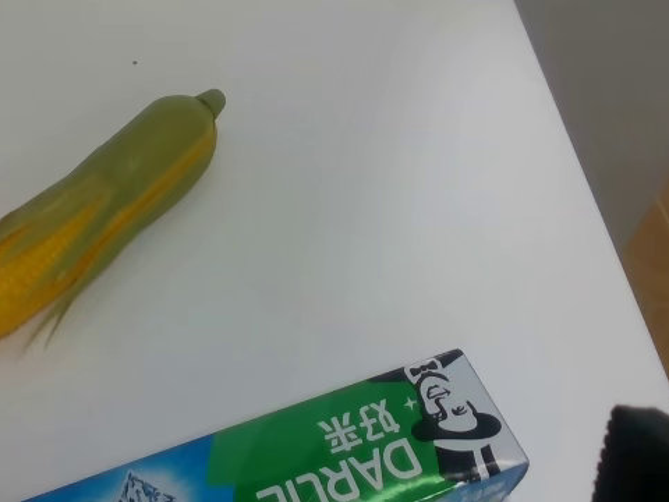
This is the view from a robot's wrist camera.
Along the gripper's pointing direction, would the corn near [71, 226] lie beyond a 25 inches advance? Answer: no
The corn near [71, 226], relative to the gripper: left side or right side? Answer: Left!
